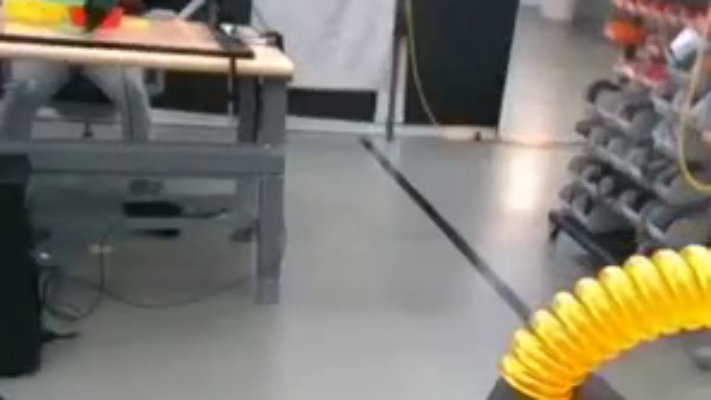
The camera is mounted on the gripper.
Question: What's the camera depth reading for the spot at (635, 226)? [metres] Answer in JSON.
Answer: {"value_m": 2.99}

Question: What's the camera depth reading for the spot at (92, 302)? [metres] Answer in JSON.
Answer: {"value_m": 2.69}

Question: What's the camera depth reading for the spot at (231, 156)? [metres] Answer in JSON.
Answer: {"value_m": 2.63}

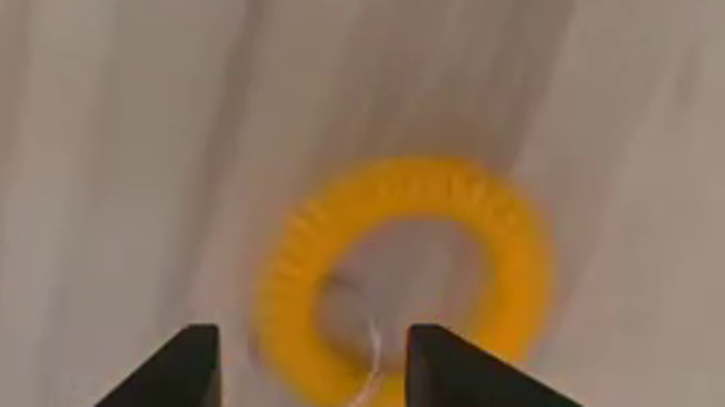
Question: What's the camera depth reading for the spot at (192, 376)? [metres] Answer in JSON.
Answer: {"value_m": 0.09}

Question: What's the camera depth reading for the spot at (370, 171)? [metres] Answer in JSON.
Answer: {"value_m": 0.15}

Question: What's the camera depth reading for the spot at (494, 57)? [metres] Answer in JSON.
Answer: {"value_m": 0.15}

